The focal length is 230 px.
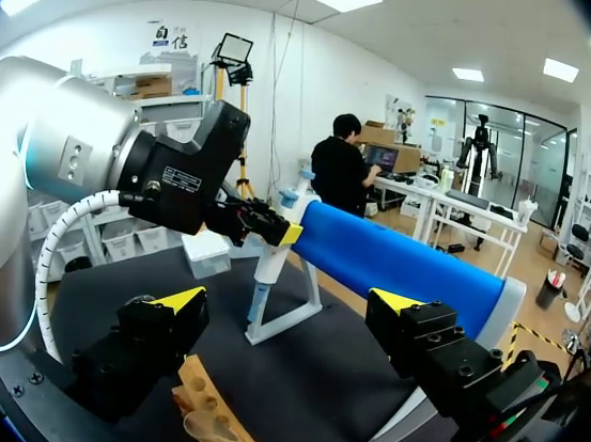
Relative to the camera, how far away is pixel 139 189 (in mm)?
134

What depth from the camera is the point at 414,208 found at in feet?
9.574

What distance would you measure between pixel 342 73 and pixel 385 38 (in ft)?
3.040

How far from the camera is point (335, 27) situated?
7.214 feet

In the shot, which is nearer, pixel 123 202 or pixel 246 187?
pixel 123 202

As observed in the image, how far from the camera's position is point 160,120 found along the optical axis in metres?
1.644

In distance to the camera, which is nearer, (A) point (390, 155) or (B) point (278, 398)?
(B) point (278, 398)

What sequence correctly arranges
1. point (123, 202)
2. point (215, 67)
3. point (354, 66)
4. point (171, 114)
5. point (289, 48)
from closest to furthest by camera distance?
point (123, 202) → point (215, 67) → point (171, 114) → point (289, 48) → point (354, 66)

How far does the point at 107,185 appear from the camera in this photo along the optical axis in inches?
4.46

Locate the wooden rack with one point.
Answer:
(216, 416)

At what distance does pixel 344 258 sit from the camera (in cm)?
22.1

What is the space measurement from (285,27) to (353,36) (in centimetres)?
113.6

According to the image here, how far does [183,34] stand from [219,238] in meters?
2.257

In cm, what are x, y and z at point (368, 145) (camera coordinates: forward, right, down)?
(214.3, 75.1, -76.7)

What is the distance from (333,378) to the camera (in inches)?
11.63

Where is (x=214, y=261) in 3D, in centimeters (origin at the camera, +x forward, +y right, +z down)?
(52.3, -19.8, 10.0)

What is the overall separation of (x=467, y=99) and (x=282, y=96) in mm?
4561

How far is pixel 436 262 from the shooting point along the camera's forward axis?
0.152 m
